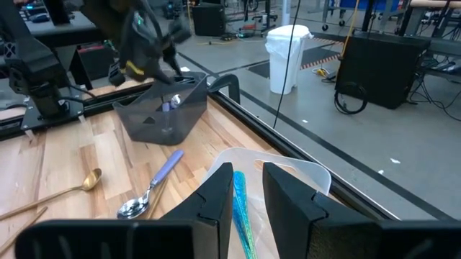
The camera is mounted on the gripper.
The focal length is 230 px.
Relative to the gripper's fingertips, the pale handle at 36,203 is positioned 0.310 m left, 0.176 m down and 0.198 m forward.
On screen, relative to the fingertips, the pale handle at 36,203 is lower.
